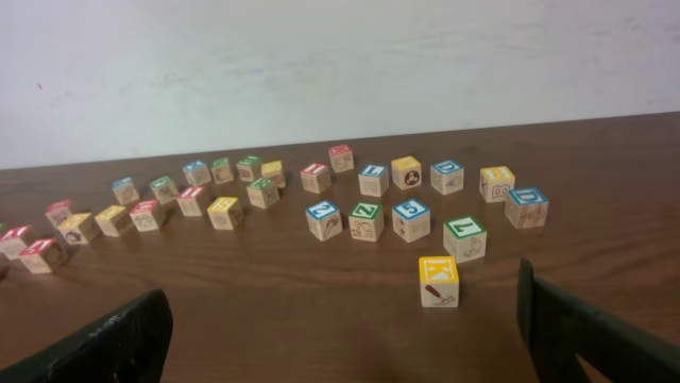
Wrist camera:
i need the depth for the blue-faced cube located at (527, 201)
Answer in inches. Use a full sentence. From where the picture was taken, the blue-faced cube located at (527, 201) is about 13.7 in away.
Quick one: lateral offset from the jaws to the blue-faced cube located at (527, 201) (inches)? Use a full sentence. The lateral offset of the blue-faced cube located at (527, 201) from the gripper fingertips is 7.6 in right.
How far should I advance the hand so its fingertips are level with the yellow block located at (438, 269) (inches)? Use a full sentence. Along where the gripper points, the separation between its tips and the yellow block located at (438, 269) is 6.5 in.
How far must I translate sideways so my jaws align with the yellow block located at (438, 269) (inches)? Use a full sentence. Measured left/right from the fingertips, the yellow block located at (438, 269) sits 3.3 in right.
